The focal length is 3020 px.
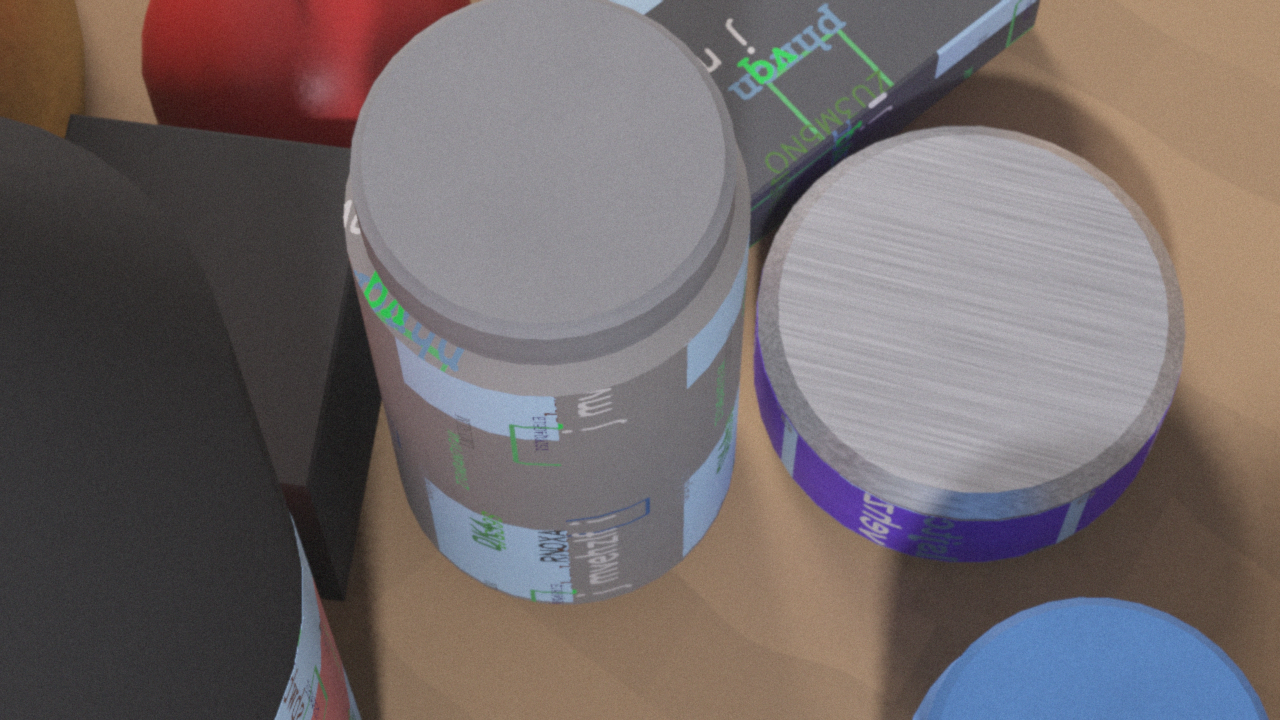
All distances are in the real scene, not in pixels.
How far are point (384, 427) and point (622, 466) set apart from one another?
0.333 feet

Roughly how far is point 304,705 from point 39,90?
7.66 inches

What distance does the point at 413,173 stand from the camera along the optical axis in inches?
19.39

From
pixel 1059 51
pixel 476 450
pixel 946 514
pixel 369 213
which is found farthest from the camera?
pixel 1059 51

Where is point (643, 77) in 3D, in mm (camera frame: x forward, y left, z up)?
(499, -1, 47)

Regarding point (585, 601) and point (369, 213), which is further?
point (585, 601)

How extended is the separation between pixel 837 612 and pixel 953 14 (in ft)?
0.42

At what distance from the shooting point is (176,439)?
365 millimetres

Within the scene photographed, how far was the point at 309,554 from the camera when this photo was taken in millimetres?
584

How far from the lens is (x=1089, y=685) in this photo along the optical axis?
19.66 inches

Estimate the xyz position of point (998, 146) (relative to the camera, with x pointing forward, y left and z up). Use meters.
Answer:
(0.610, -0.072, 0.043)

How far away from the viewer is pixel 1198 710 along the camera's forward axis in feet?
1.63

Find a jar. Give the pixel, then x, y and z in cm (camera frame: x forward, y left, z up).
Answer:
(553, 291), at (48.4, 1.4, 1.1)

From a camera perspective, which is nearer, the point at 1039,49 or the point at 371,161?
the point at 371,161

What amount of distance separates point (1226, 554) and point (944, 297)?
8.0cm

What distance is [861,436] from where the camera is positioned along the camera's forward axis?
0.59 metres

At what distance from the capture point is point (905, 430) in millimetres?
586

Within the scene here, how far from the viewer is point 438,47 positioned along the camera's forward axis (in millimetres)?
501
